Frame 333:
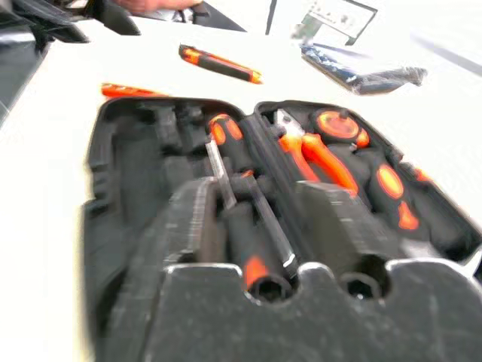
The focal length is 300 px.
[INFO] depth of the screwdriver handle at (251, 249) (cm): 18.8
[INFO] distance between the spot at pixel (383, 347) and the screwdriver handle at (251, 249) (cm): 14.7
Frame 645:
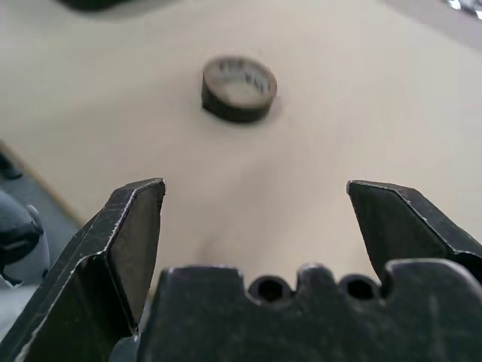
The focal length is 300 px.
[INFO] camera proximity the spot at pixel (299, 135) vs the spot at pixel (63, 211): spot at pixel (63, 211)
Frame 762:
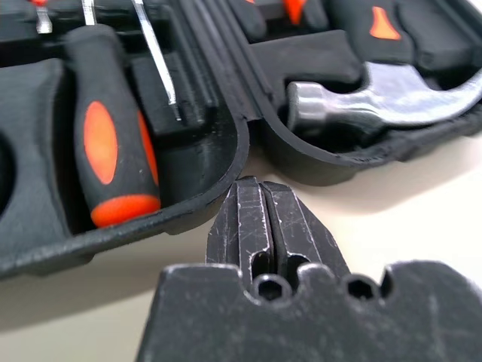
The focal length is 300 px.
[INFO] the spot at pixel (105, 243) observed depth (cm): 9.0
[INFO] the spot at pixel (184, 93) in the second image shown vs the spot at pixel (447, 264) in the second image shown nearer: spot at pixel (447, 264) in the second image shown
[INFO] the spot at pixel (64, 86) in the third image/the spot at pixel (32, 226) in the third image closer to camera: spot at pixel (32, 226) in the third image
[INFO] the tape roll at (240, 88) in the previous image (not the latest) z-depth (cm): 20.0
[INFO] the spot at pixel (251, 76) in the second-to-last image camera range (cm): 20.8
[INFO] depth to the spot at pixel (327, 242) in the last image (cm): 6.7
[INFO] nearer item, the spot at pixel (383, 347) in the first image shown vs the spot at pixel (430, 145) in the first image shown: spot at pixel (383, 347) in the first image shown
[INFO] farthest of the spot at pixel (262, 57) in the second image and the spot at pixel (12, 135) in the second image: spot at pixel (262, 57) in the second image
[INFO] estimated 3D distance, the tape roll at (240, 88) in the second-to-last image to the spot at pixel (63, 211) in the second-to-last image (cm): 12.9
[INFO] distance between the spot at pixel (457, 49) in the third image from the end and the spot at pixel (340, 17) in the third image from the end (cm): 32.2
